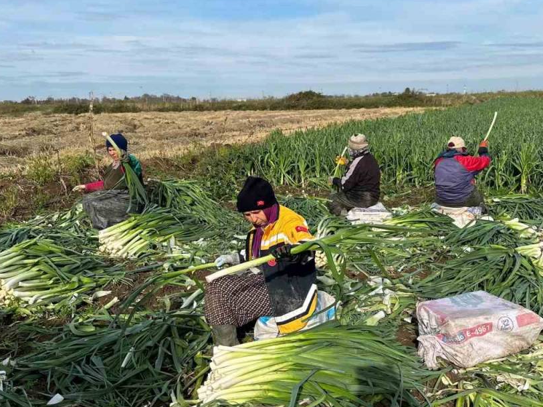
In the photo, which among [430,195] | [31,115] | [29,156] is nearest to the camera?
[430,195]

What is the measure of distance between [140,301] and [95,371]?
440 millimetres

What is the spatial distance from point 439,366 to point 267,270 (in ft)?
3.51

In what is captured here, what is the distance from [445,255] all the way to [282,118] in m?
25.3

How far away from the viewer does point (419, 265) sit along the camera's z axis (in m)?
4.31

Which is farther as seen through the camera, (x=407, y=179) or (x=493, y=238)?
(x=407, y=179)

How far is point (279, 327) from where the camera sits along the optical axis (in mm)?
2996

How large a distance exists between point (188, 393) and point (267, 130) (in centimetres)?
1822

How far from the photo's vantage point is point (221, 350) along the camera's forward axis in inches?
108

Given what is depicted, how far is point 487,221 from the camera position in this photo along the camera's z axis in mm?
4812

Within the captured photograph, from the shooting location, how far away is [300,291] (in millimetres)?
3000

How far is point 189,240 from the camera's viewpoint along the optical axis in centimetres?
534

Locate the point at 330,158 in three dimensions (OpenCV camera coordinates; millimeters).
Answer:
(952, -736, 8729)

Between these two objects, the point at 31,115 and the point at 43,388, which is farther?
the point at 31,115

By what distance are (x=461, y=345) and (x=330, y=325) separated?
27.6 inches

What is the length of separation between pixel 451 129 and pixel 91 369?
9724mm

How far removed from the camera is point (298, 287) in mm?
2995

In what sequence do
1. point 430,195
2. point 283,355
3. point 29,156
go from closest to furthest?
point 283,355 < point 430,195 < point 29,156

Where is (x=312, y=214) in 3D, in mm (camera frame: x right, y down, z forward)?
(481, 124, 6266)

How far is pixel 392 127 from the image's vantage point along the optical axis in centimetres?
1248

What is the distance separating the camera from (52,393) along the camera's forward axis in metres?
2.91

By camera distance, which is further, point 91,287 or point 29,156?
point 29,156

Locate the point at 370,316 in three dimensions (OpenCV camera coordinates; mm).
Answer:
(625, 715, 3386)
